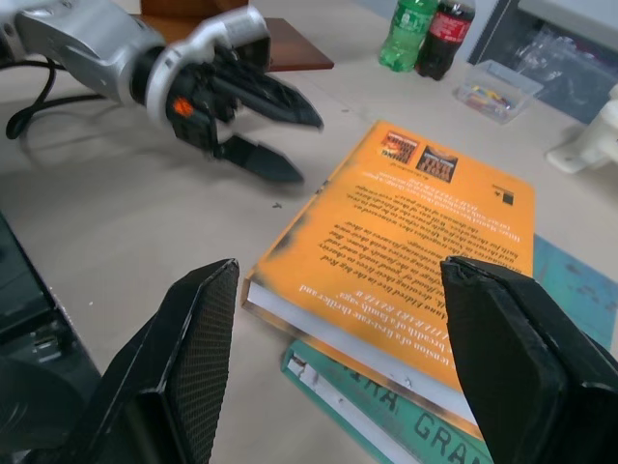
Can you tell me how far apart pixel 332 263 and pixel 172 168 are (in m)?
0.19

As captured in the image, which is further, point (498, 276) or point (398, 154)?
point (398, 154)

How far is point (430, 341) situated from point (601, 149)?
15.51 inches

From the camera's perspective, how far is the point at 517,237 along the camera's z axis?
0.29 m

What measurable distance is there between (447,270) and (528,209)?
10.59 inches

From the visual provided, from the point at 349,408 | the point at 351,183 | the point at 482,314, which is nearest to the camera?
the point at 482,314

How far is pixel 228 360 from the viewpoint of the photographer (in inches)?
3.63

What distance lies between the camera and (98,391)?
0.06 metres

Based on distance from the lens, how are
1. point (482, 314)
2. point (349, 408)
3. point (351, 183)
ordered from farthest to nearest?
point (351, 183) → point (349, 408) → point (482, 314)

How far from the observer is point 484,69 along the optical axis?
0.62 m

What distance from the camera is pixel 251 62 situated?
0.32 metres

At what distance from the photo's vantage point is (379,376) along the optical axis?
222mm

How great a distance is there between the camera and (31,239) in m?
0.27

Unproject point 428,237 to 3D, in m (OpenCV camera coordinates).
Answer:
(0.090, 0.006, 0.273)

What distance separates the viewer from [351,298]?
22.6cm

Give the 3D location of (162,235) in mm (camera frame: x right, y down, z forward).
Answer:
(-109, 4, 294)

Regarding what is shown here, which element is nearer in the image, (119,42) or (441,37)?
(119,42)

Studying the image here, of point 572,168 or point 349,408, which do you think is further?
point 572,168

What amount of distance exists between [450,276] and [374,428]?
0.15m

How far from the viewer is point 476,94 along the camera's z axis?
0.58m

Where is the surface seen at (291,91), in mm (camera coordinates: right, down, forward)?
(-8, -92, 254)

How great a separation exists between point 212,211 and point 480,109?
465mm

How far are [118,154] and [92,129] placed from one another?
4.6 centimetres
